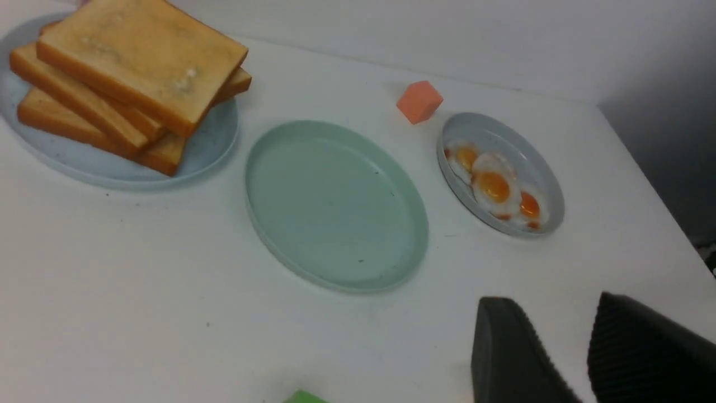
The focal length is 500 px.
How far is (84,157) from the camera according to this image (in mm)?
386

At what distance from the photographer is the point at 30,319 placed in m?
0.31

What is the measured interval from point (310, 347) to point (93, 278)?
0.16 m

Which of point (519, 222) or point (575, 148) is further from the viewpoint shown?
point (575, 148)

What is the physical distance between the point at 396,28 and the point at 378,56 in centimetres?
4.5

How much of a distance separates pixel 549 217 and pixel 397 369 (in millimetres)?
328

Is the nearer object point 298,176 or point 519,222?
point 298,176

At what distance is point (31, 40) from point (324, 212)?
0.28 m

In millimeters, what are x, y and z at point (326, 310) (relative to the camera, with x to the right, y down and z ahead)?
(-28, 84, 415)

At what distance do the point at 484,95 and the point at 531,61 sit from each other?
8.4 centimetres

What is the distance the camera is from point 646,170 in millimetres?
1226

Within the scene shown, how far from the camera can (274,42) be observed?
58.7 cm

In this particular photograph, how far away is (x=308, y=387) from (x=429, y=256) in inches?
7.61

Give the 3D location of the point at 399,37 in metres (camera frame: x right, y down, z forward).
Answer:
(0.049, -0.215, 0.637)

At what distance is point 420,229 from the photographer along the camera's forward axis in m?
0.51

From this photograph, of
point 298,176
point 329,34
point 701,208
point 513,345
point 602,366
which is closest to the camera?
point 513,345

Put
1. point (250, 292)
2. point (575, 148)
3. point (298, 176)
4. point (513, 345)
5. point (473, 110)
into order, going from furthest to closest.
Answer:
point (575, 148)
point (473, 110)
point (298, 176)
point (250, 292)
point (513, 345)

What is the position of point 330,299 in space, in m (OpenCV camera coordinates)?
(-0.026, 0.077, 0.423)

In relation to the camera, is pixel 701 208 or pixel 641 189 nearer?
pixel 641 189

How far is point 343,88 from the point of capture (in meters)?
0.60

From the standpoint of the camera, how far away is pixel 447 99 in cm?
70.8

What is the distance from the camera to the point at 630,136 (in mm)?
1061

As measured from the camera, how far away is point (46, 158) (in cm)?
36.2
